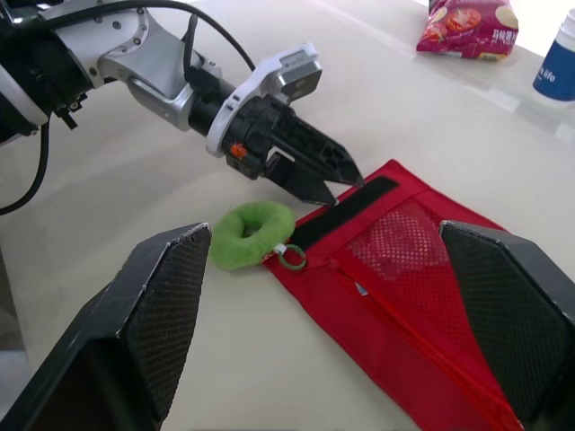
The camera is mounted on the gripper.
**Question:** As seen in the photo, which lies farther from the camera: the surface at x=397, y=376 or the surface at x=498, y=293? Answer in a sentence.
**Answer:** Between the surface at x=397, y=376 and the surface at x=498, y=293, the more distant from the lens is the surface at x=397, y=376.

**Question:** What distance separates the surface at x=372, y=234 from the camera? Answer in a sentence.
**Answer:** The z-distance from the camera to the surface at x=372, y=234 is 304 mm.

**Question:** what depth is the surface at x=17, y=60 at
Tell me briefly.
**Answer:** The surface at x=17, y=60 is at a depth of 231 mm.

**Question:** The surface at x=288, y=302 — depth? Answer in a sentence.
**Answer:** In this image, the depth of the surface at x=288, y=302 is roughly 277 mm.

